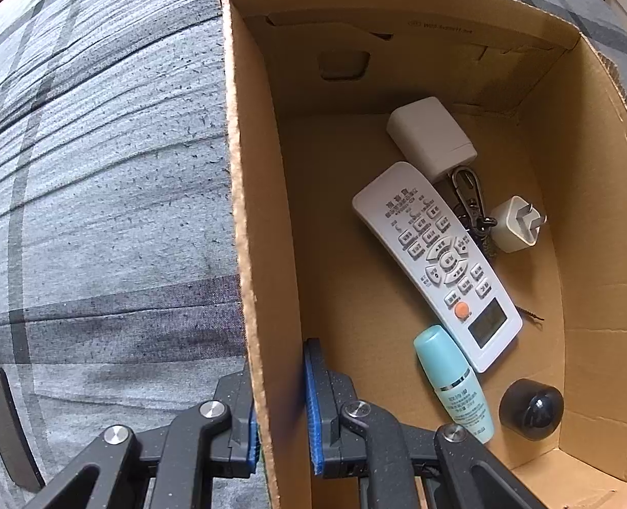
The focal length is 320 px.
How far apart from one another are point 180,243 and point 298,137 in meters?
0.108

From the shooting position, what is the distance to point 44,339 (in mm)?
194

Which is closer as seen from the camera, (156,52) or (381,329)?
(381,329)

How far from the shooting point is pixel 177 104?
0.219 metres

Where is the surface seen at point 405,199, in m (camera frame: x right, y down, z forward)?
(0.053, -0.032, 0.174)

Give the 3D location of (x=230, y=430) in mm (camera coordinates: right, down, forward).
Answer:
(-21, 46, 71)

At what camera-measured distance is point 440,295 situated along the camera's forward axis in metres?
0.169

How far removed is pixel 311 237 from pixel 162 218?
108mm

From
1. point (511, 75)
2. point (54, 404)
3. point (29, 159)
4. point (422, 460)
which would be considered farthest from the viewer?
point (29, 159)

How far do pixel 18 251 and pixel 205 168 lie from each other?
0.715 feet

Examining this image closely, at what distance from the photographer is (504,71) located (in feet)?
0.516

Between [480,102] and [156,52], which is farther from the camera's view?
[156,52]

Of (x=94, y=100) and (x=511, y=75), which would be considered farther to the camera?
(x=94, y=100)

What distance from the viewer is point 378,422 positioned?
0.239 ft

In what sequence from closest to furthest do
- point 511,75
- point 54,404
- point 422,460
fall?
point 422,460
point 511,75
point 54,404

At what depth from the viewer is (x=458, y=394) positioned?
0.504 ft

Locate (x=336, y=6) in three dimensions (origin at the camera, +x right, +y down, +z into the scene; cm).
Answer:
(1.4, -11.6, 11.3)

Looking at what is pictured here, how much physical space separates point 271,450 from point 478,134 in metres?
0.239

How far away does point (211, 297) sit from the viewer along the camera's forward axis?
195mm

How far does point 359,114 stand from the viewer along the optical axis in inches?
8.03

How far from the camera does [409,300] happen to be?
0.612 ft

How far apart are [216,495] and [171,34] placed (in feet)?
1.324

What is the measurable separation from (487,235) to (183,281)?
20.3 centimetres
